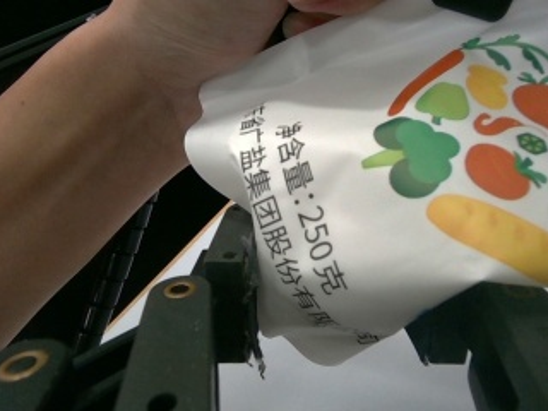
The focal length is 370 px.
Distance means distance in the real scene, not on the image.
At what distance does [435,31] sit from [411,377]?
0.166 m

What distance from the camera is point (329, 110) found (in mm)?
82

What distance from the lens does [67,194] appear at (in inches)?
6.04

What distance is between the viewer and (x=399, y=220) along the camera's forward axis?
6.9cm

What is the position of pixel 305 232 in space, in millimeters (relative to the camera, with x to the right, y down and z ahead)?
(6, 5, 75)

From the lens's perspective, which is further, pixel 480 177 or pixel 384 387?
pixel 384 387

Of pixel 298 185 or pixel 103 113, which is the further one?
pixel 103 113

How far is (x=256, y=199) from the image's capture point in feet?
0.262

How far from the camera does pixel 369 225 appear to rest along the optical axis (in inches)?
2.80

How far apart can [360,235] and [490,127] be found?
0.111ft

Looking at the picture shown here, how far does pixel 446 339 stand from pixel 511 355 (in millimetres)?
24

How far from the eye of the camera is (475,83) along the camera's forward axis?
0.077m

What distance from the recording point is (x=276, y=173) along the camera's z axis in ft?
0.260

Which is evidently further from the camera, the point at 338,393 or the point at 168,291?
the point at 338,393

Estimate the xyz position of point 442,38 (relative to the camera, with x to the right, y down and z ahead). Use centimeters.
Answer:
(4.9, -4.8, 10.4)

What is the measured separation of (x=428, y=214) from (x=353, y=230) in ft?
0.047

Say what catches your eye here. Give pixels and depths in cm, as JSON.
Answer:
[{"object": "packet", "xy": [446, 172], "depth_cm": 6.9}]

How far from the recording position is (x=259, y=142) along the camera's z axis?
0.271ft
